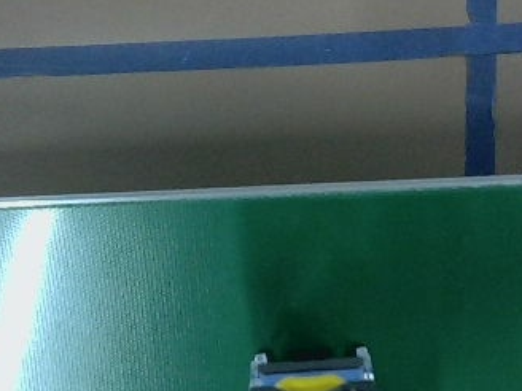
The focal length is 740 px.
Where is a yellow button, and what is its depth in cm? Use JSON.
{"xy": [298, 385], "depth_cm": 18.2}
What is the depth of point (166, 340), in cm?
19.7
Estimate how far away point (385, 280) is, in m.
0.191
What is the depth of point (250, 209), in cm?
19.0
